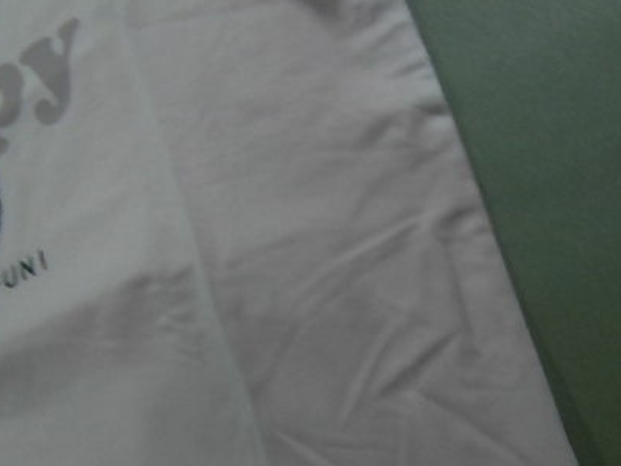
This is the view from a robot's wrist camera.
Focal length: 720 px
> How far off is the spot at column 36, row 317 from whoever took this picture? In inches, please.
12.8 inches
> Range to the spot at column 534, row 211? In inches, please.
10.1 inches
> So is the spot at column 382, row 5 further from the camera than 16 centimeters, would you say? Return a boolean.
true
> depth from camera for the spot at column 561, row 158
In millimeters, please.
257 millimeters
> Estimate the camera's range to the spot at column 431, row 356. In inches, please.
10.2 inches
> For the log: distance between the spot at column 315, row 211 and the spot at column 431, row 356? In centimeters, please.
7.4 centimeters
